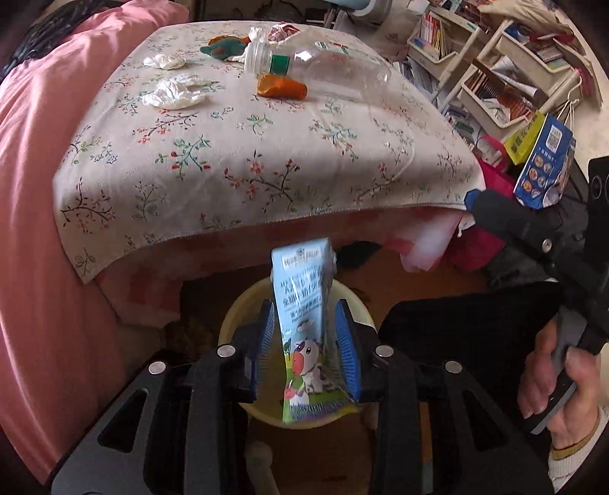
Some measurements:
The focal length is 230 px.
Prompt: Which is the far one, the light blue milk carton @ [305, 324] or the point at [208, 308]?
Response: point at [208, 308]

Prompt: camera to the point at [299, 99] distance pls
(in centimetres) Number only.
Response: 20.8

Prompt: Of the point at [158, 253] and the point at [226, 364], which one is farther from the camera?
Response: point at [158, 253]

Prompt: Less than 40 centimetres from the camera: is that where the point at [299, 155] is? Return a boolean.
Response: True

